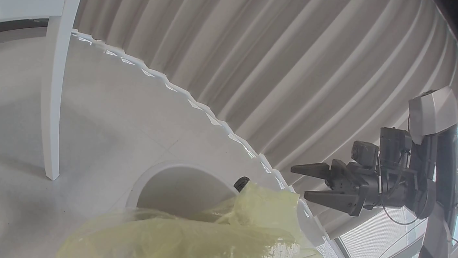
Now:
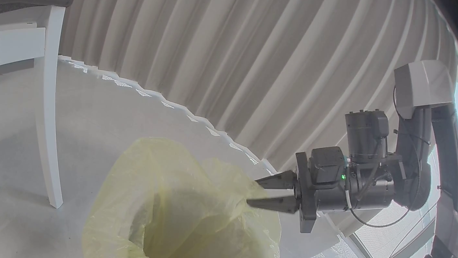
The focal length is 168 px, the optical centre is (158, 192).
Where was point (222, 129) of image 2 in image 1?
[223, 119]
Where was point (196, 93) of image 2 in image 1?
[200, 80]
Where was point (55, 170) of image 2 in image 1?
[55, 140]
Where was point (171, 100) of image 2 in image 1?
[174, 83]
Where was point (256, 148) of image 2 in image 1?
[254, 142]
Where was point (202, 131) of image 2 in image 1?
[202, 118]
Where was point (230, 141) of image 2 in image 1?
[230, 132]
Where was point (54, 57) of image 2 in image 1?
[70, 19]
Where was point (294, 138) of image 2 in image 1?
[293, 138]
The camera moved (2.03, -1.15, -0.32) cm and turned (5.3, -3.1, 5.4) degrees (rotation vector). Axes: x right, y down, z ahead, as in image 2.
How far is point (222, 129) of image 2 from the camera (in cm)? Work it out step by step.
Same point in image 1: (223, 119)
Lens distortion: too large to triangulate
Depth ~ 118.0 cm
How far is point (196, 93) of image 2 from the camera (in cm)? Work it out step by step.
Same point in image 1: (200, 80)
Lens distortion: too large to triangulate
Depth ~ 112.4 cm
